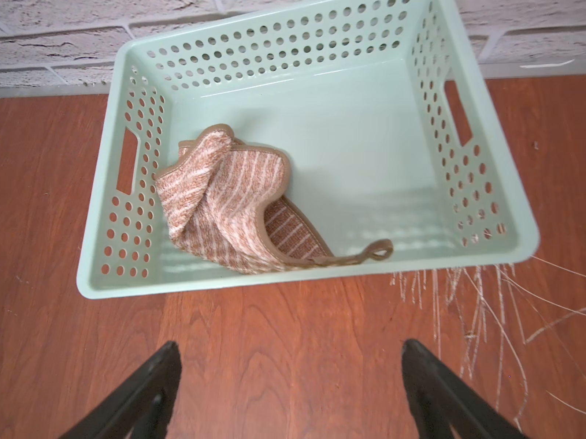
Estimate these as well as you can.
How far would I have to move to get from the mint-green basket at (x=364, y=161) to the cloth at (x=219, y=201) in a straight line (inches)? No need to be exact. Number only.
Answer: 6
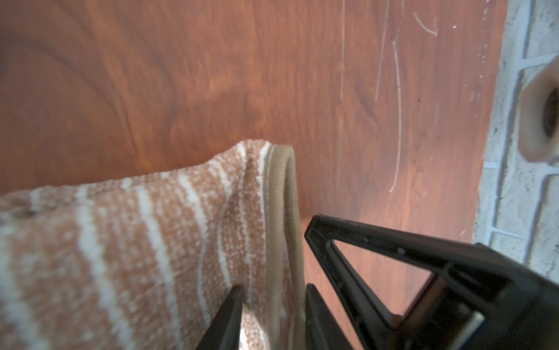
How far would I have to move to get from the dishcloth at (x=136, y=242) to the spot at pixel (x=364, y=339) in a straight line (inches)? No need to be exact. Number only.
Answer: 4
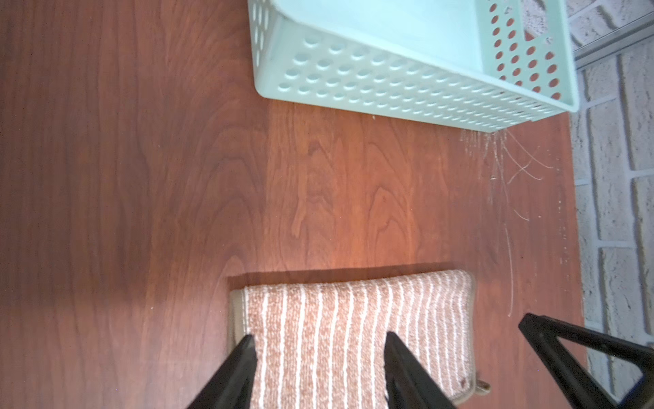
How far would I have to move to get from the spot at pixel (x=308, y=281) to the spot at pixel (x=491, y=297) in a straight line (inches)? No need to be exact. Number only.
Answer: 10
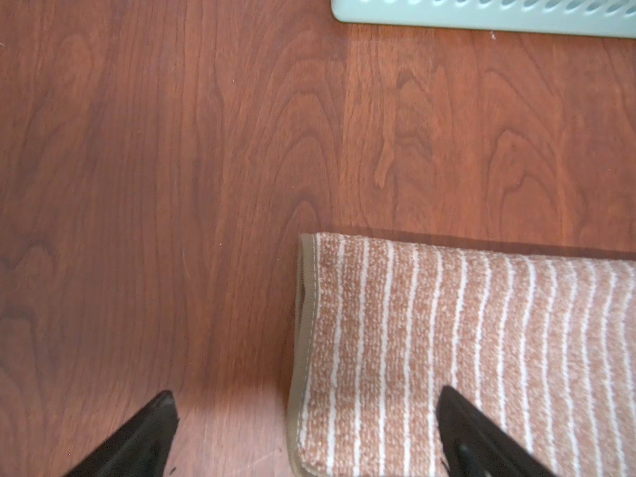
How far would I have to move to get from the spot at pixel (x=493, y=281) to the spot at pixel (x=234, y=346) in a straight line (inches)? No need to be exact. Number only.
Answer: 6
